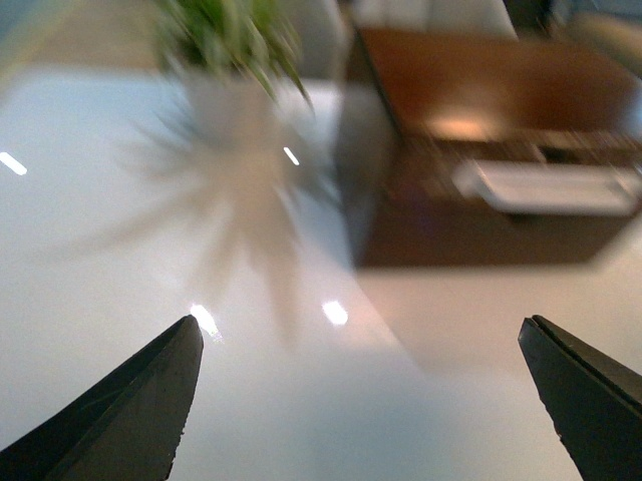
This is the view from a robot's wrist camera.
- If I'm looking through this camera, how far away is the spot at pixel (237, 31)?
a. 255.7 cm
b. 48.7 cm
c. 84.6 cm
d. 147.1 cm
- b
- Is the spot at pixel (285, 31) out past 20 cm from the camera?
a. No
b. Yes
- b
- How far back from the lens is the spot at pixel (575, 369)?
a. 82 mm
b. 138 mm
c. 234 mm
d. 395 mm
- a
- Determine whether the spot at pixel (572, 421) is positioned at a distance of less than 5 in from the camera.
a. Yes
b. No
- a
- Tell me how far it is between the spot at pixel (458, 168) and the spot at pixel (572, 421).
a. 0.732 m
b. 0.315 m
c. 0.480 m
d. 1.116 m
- b
